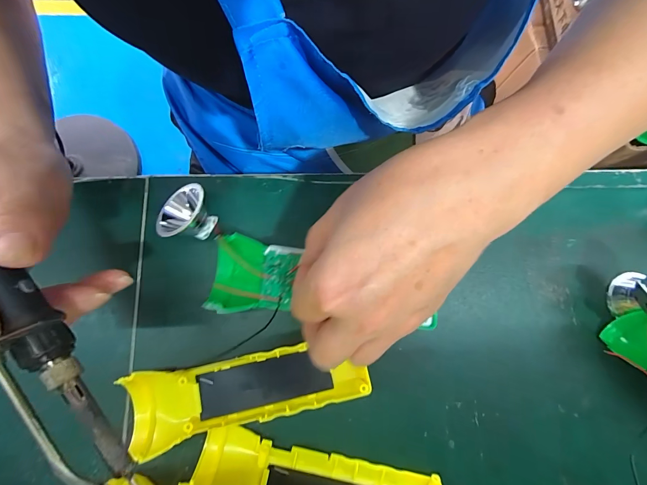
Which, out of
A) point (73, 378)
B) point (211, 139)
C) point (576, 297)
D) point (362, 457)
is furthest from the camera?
point (211, 139)

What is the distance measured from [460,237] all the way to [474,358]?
0.476ft

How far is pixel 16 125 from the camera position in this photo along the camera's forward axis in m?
0.195

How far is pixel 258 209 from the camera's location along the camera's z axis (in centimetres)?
25.9

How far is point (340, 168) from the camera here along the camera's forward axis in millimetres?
319

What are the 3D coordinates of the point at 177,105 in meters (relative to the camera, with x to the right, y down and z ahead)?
(-0.147, -0.138, 0.330)

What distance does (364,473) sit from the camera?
219 millimetres

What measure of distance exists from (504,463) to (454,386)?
59 millimetres

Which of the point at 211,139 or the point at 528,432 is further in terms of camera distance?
the point at 211,139

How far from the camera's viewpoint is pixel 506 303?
0.820ft

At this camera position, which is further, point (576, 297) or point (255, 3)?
point (576, 297)

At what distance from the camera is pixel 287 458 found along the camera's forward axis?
21.8 centimetres

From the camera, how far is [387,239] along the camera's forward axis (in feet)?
0.456

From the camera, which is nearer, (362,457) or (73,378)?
(73,378)

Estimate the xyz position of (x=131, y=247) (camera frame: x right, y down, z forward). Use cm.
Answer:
(-14.8, 0.4, 25.2)

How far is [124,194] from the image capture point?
0.261 m

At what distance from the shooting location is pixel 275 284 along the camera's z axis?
0.224 m

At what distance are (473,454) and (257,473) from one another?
0.489ft

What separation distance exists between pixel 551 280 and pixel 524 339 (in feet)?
0.171

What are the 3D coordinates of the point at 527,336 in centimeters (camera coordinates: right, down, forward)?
(15.4, 7.1, 24.7)

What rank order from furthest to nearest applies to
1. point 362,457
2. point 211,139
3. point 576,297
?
point 211,139, point 576,297, point 362,457

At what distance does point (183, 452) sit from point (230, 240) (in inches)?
5.83
